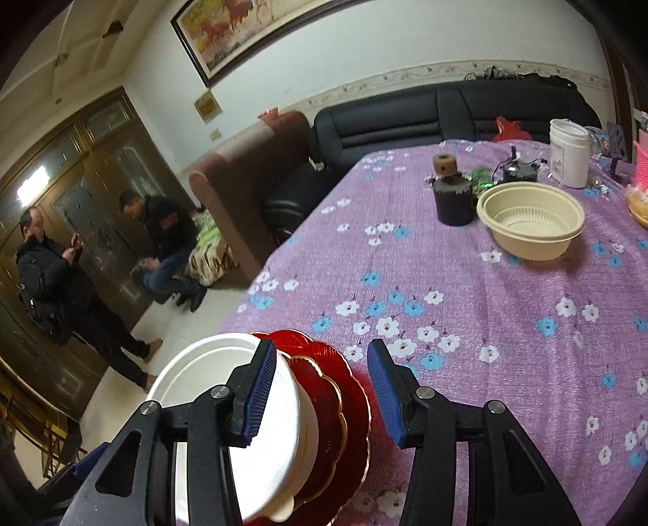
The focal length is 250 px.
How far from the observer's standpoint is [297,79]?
133.6cm

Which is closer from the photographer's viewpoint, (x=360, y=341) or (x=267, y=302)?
(x=360, y=341)

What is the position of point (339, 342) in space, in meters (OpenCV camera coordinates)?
(0.021, 0.064, 0.247)

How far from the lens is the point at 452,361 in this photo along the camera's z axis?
184mm

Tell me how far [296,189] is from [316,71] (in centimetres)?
92.8

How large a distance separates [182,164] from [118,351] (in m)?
2.348

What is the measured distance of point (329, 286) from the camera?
30.9cm

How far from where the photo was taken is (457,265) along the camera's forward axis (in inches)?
9.87

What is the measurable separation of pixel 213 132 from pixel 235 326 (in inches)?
96.08

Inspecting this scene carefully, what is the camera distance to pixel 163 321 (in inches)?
78.88

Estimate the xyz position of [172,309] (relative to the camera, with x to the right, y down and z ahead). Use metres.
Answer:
(-1.415, 0.285, 2.084)

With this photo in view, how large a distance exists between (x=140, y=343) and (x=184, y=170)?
2159 mm

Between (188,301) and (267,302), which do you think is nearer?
(267,302)

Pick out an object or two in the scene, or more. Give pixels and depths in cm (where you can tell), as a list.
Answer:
- pink basket [642,166]
- beige bowl [531,219]
- white bowls [203,372]: 18.7 cm
- white jar [569,154]
- dark cylinder [454,202]: 27.5 cm

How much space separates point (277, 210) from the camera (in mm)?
1266

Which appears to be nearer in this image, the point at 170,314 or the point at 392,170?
the point at 392,170

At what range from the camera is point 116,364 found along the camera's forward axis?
118.6cm

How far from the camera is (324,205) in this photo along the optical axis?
460 mm
